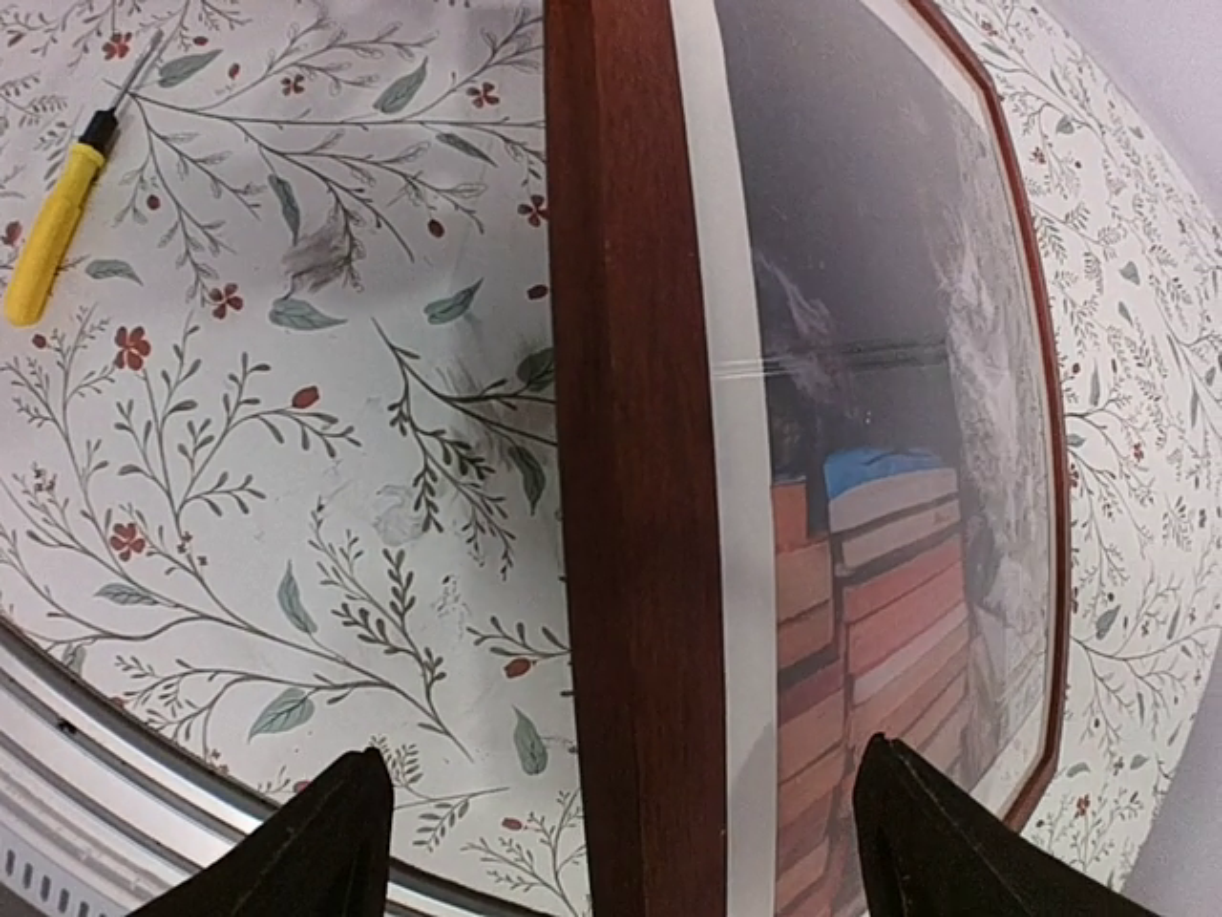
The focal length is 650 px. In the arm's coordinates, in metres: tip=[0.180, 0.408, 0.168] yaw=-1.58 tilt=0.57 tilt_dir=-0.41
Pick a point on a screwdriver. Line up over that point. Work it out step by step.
Screwdriver: pixel (100, 142)
Where the gripper would land: (622, 787)
Gap right in the image ≈ -0.193 m
Gap up in the image ≈ 0.203 m
Image right, in the arm's axes = (cos(yaw), sin(yaw)) = (cos(-1.58), sin(-1.58)) = (-0.009, -1.000)
Image up, in the arm's axes = (-sin(yaw), cos(yaw)) = (1.000, -0.009)
Move = gap right × image right + gap up × image up = -0.193 × (-0.009, -1.000) + 0.203 × (1.000, -0.009) = (0.205, 0.191) m
Goal = tip + move = (0.180, 0.408) + (0.205, 0.191) = (0.385, 0.599) m
Length of the move = √(0.205² + 0.191²) = 0.280 m
Lined up to begin with (within 0.02 m)? 0.280 ≥ 0.02, so no
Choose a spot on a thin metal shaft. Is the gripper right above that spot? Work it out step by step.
Thin metal shaft: pixel (142, 62)
Where the gripper would land: (622, 787)
Gap right in the image ≈ -0.189 m
Gap up in the image ≈ 0.254 m
Image right, in the arm's axes = (cos(yaw), sin(yaw)) = (cos(-1.58), sin(-1.58)) = (-0.009, -1.000)
Image up, in the arm's axes = (-sin(yaw), cos(yaw)) = (1.000, -0.009)
Move = gap right × image right + gap up × image up = -0.189 × (-0.009, -1.000) + 0.254 × (1.000, -0.009) = (0.256, 0.187) m
Goal = tip + move = (0.180, 0.408) + (0.256, 0.187) = (0.436, 0.595) m
Length of the move = √(0.256² + 0.187²) = 0.317 m
Lined up (within 0.02 m)? 0.317 ≥ 0.02, so no
